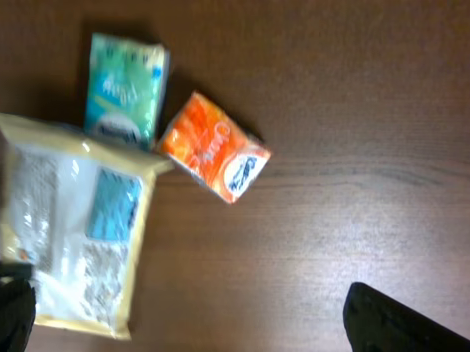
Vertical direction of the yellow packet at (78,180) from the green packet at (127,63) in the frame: down
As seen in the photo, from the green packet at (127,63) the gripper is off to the right.
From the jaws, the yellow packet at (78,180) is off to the left as seen in the photo.
